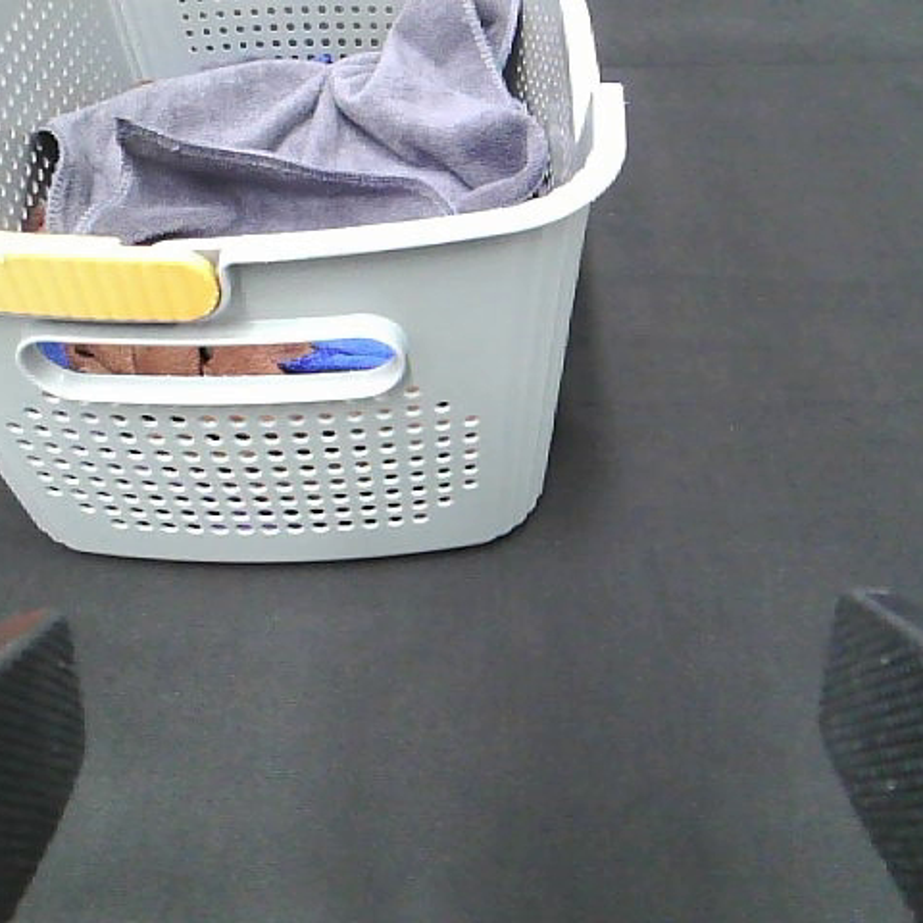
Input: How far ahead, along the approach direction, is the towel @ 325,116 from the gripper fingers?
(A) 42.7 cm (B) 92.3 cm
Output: (A) 42.7 cm
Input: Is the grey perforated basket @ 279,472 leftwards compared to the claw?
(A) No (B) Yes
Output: (B) Yes
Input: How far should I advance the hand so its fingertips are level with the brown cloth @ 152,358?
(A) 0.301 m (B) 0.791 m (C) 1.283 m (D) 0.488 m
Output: (A) 0.301 m
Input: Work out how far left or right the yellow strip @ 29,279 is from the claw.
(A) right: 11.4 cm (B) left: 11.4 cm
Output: (B) left: 11.4 cm
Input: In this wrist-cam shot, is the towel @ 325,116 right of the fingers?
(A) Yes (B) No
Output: (B) No
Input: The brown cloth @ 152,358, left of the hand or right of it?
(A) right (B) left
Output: (B) left
